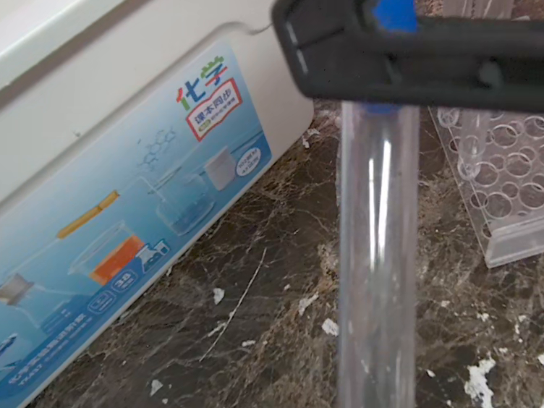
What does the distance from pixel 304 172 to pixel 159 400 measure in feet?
0.467

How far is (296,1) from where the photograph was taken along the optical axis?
0.077 metres

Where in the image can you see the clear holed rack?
(538,181)

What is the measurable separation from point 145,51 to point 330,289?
15.1 cm

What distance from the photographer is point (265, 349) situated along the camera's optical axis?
27.2 cm

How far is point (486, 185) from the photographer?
0.242m

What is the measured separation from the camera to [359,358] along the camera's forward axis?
3.42 inches

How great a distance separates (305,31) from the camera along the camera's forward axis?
78 mm

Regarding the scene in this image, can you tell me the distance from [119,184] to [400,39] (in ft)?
0.595

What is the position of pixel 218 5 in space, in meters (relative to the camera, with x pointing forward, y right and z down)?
(0.205, -0.020, -0.077)

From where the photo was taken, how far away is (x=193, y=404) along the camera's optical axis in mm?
270

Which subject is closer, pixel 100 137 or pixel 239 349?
pixel 100 137

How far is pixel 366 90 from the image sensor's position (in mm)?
74

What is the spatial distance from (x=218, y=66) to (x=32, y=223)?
9.4 centimetres

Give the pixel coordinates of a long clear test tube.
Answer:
(376, 265)

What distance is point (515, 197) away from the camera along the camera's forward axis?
0.769ft

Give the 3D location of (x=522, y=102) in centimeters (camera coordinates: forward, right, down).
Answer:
(5.9, 3.4, -1.3)

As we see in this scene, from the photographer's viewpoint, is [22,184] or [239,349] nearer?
[22,184]

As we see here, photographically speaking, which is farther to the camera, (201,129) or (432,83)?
(201,129)
